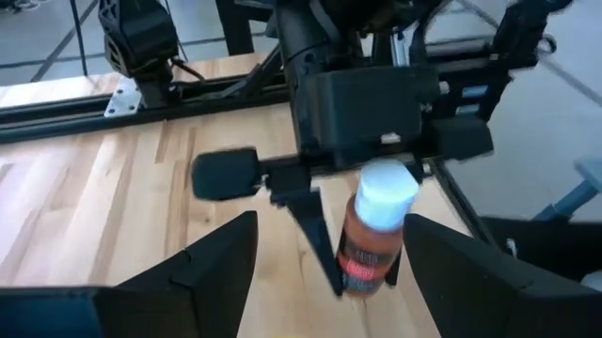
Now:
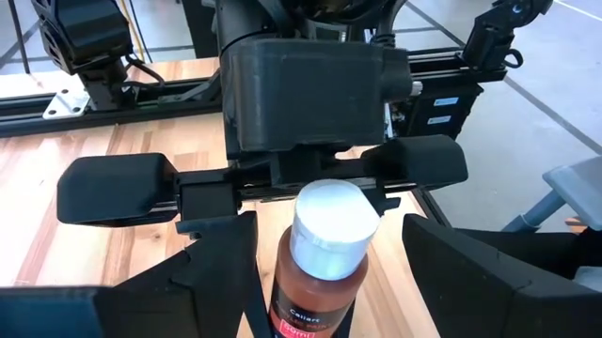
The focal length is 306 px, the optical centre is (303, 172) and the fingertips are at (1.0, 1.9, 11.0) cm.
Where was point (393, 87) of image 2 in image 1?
[425, 94]
